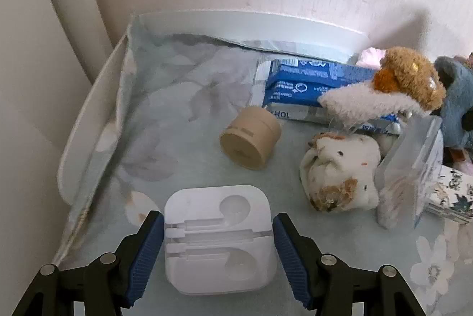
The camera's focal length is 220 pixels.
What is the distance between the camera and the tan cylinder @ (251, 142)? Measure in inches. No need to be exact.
About 5 inches.
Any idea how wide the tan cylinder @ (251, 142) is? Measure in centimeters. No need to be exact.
About 3 centimeters.
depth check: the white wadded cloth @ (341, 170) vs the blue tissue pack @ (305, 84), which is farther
The blue tissue pack.
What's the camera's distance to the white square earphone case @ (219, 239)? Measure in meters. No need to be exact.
About 0.11 meters.
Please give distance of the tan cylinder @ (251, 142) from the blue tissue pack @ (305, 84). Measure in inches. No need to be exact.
About 3 inches.
